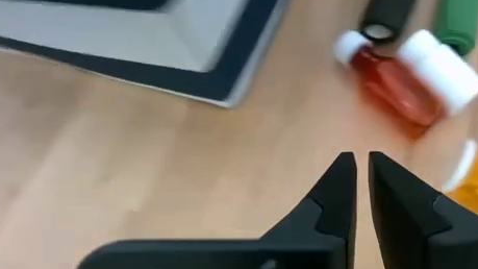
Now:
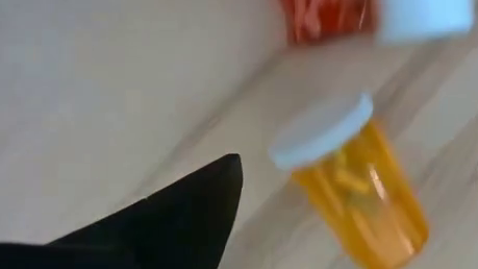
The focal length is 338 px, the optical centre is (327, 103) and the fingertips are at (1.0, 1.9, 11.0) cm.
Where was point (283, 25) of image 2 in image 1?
[400, 136]
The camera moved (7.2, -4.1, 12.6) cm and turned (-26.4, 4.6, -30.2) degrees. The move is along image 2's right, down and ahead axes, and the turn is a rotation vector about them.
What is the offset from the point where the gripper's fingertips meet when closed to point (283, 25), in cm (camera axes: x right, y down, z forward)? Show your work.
Same point in image 1: (400, 136)
Lens distortion: small
With the camera's turn undone = (400, 136) rotated by (26.4, -4.6, 30.2) degrees = (389, 10)
Parallax in x = 389 - 283 = 106 px
Pixels from centre = 389 - 327 = 62 px
Depth = (focal length · move right - pixels from centre · move ahead) / parallax = (338 · 7.2 - 62 · 12.6) / 106 = (2433.6 - 781.2) / 106 = 1652.4 / 106 = 15.6 cm
Right of the camera = (x - centre x) · depth / focal length = (283 - 327) · 15.6 / 338 = -2.0 cm
Down from the camera = (y - centre y) · depth / focal length = (25 - 103) · 15.6 / 338 = -3.6 cm
Offset = (right, down, depth) - fingertips = (-2.0, -3.6, 15.6) - (1.0, 1.9, 11.0) = (-3.0, -5.5, 4.6) cm
Would the fingertips close on that exact spot? no
